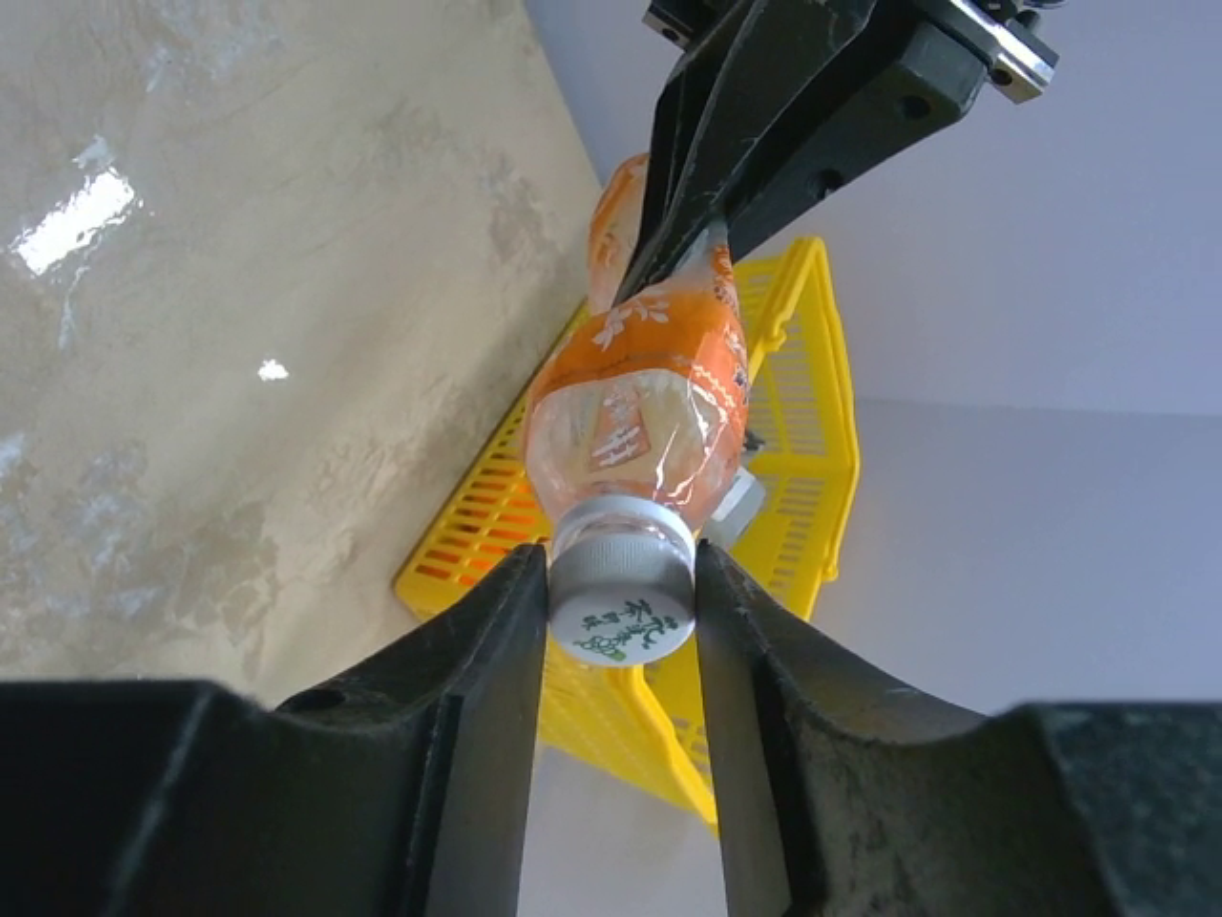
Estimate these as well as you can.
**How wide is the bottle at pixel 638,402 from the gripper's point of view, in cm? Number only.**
5.2

